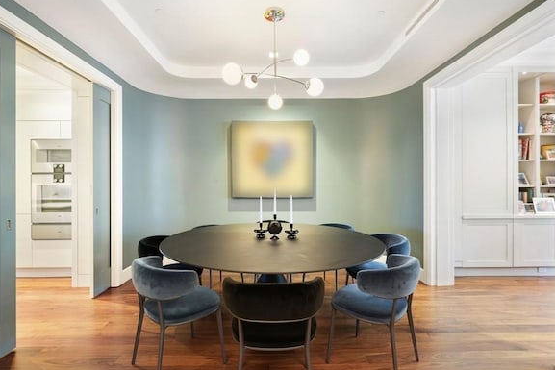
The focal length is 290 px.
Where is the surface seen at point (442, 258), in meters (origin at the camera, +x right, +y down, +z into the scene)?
(1.90, 0.84, 3.34)

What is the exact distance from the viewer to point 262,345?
1.50m

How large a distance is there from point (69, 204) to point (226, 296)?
3.21 m

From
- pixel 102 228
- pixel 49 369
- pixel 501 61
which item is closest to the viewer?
pixel 49 369

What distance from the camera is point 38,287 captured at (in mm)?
3336

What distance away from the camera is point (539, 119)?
3.65 meters

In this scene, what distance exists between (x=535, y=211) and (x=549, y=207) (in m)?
0.19

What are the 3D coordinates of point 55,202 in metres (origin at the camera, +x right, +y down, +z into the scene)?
(-2.76, 0.21, 3.63)

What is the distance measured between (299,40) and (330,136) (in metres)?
1.47

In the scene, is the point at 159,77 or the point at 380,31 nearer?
the point at 380,31

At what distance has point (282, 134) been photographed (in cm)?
412

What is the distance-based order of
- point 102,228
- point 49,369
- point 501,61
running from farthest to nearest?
1. point 102,228
2. point 501,61
3. point 49,369

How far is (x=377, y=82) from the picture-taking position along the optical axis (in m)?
3.81

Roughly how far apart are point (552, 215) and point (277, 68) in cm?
383

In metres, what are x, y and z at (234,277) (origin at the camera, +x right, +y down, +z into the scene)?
(-0.54, 1.15, 3.63)

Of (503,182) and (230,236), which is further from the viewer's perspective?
(503,182)

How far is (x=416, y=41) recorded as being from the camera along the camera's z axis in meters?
2.75

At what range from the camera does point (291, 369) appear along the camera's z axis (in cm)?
187

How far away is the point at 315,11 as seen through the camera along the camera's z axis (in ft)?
8.42

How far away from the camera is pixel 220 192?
4.17 meters

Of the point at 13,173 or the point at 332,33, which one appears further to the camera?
the point at 332,33

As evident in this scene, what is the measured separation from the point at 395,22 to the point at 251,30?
138 cm

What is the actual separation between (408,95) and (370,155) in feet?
2.94
